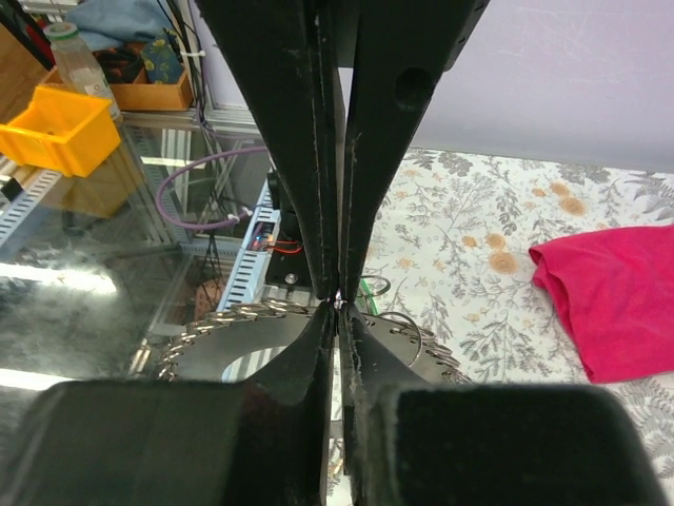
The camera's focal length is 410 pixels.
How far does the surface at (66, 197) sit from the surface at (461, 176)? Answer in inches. 25 inches.
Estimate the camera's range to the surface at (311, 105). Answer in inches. 3 inches.
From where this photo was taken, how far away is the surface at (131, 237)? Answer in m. 0.59 meters.
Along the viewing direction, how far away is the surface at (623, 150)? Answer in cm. 76 centimeters.
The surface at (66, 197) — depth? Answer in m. 0.64 meters.
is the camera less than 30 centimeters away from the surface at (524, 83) No.
